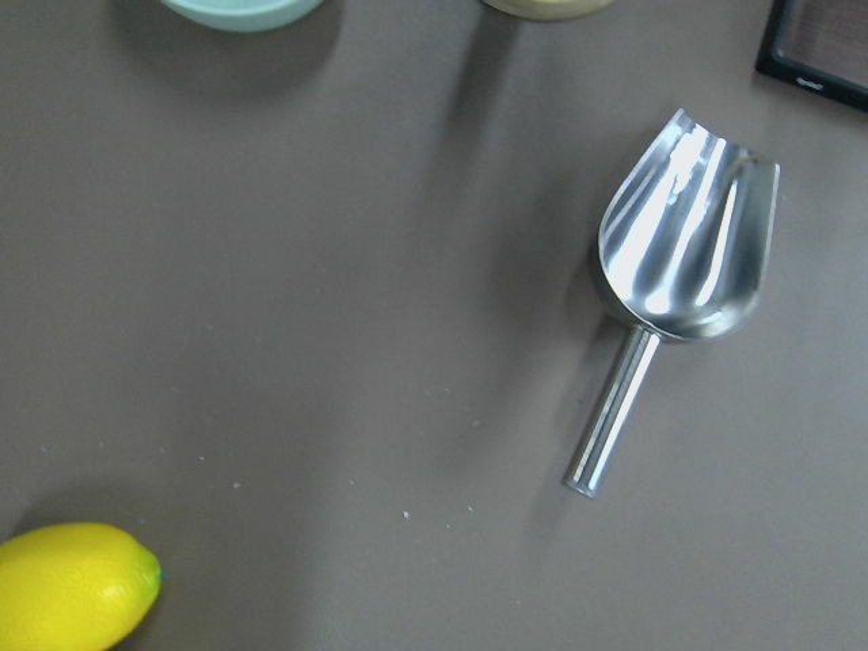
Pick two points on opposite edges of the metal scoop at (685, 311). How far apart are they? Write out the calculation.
True size: about 7.6 cm
Edge pixels: (607, 298), (742, 321)
Size in the image = sqrt((742 - 607)^2 + (321 - 298)^2) = 137 px
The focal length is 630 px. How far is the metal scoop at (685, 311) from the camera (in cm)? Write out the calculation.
Depth = focal length * true size / size in the image = 630 * 7.6 / 137 = 34.9 cm
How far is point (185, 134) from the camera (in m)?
0.363
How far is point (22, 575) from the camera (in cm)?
29.0
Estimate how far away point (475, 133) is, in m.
0.378
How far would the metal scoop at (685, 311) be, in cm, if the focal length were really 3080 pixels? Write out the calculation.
Depth = focal length * true size / size in the image = 3080 * 7.6 / 137 = 170.9 cm
